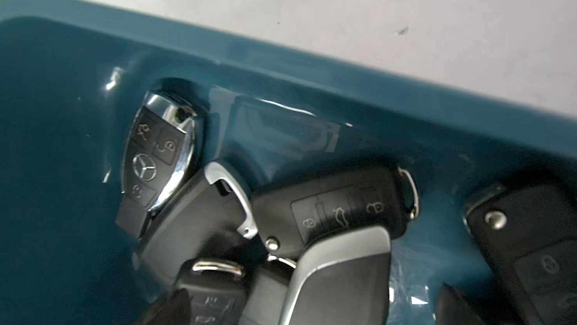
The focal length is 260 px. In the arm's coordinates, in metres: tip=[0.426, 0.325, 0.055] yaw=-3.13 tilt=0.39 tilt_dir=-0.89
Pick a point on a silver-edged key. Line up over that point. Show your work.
Silver-edged key: pixel (335, 305)
Going straight down, the gripper lands at: (316, 299)
Offset right in the picture ≈ 0.007 m
Offset up in the picture ≈ -0.001 m
Picture right, in the arm's axes = (cos(yaw), sin(yaw)) = (cos(-3.13), sin(-3.13)) = (-1.000, -0.012)
Picture up, in the arm's axes = (-sin(yaw), cos(yaw)) = (0.012, -1.000)
Move = offset right × picture right + offset up × picture up = 0.007 × (-1.000, -0.012) + (-0.001) × (0.012, -1.000) = (-0.007, 0.001) m
Target = tip + move = (0.426, 0.325) + (-0.007, 0.001) = (0.419, 0.326) m
Length of the move = √((-0.007)² + 0.001²) = 0.007 m
Lined up already (within 0.02 m)? 0.007 < 0.02, so yes
